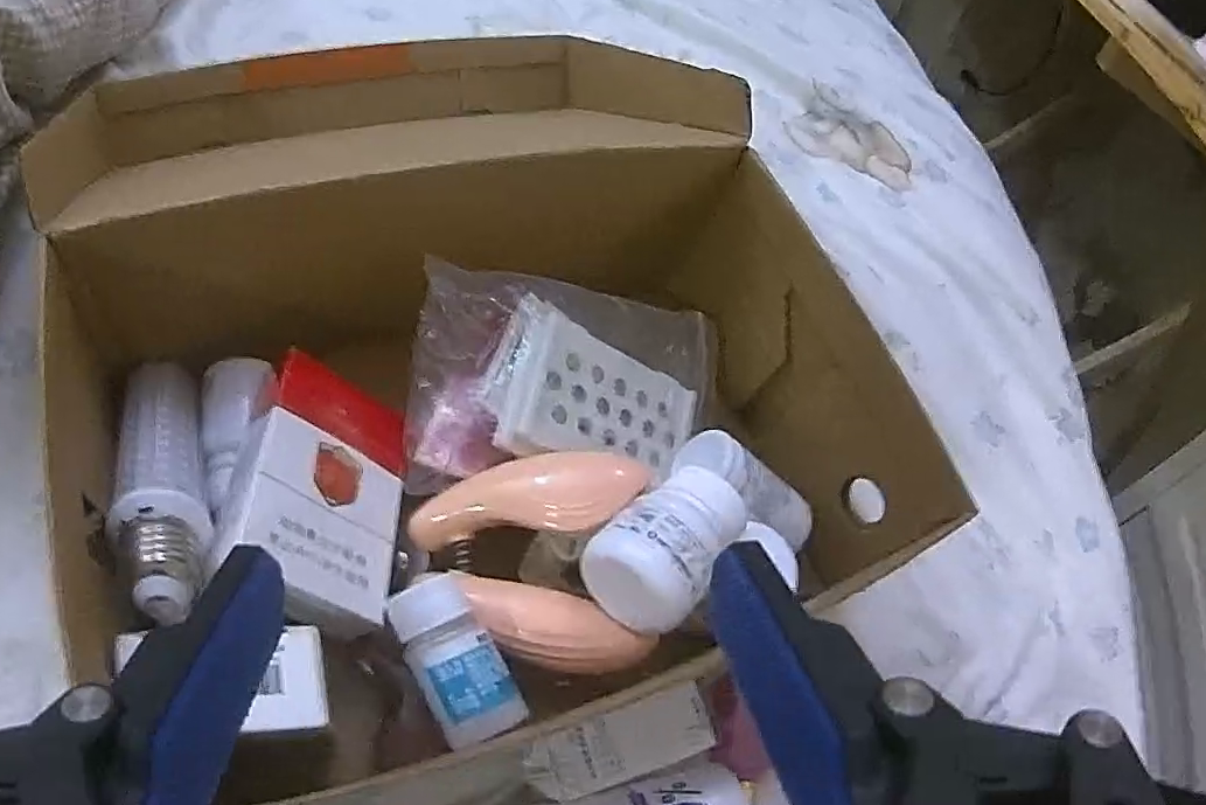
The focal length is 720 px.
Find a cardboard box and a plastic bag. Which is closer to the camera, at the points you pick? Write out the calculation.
Cardboard box: pixel (257, 206), depth ≈ 22.5 cm
Plastic bag: pixel (483, 379), depth ≈ 26.4 cm
Comparison: 22.5 < 26.4
Answer: cardboard box
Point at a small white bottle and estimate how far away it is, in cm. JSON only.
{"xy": [458, 664], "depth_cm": 20.5}
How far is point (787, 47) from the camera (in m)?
0.57
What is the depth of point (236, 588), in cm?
9.7
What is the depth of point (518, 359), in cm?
26.6
